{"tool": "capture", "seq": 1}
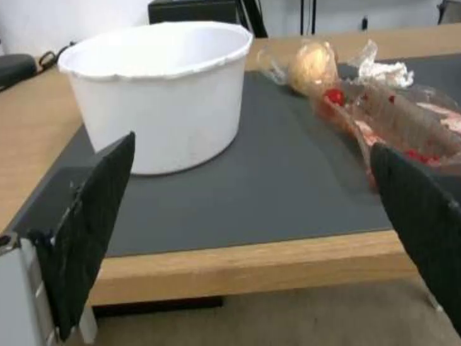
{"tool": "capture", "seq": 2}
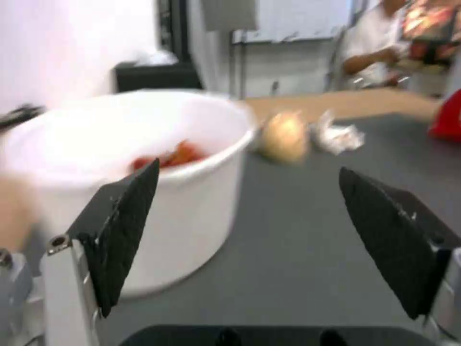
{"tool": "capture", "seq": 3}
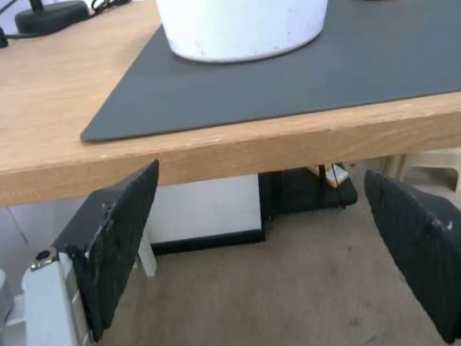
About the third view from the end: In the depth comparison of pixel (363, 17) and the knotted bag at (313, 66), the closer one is the knotted bag at (313, 66).
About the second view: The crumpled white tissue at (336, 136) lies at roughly 0.447 meters from the camera.
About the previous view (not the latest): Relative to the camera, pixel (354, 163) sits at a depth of 0.424 meters.
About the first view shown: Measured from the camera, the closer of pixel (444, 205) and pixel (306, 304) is pixel (444, 205).
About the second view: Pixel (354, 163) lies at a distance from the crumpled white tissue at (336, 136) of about 0.052 meters.
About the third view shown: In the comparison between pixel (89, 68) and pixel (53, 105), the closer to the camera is pixel (53, 105).
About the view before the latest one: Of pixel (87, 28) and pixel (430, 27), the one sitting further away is pixel (430, 27).
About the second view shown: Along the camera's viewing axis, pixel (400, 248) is 0.084 meters out.
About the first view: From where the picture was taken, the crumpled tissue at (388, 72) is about 0.492 meters away.
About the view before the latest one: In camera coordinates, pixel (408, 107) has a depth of 0.716 meters.
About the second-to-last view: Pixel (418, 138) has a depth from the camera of 0.512 meters.
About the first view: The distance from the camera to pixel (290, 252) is 0.265 meters.
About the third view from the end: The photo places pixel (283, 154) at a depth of 0.379 meters.
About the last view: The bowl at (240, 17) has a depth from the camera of 0.249 meters.
